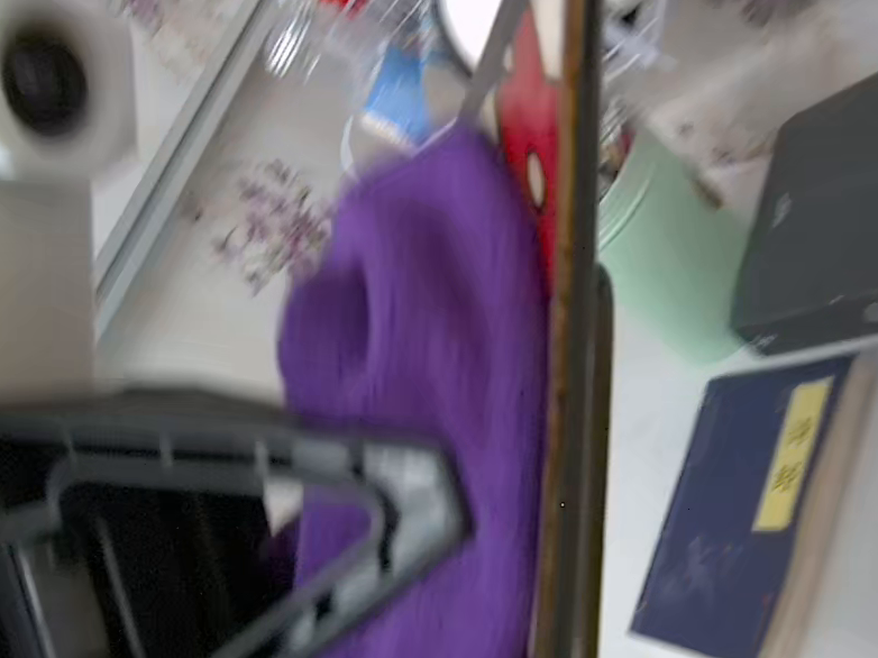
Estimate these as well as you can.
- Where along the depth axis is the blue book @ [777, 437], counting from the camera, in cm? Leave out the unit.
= 48.3
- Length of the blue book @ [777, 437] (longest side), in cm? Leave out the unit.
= 18.4
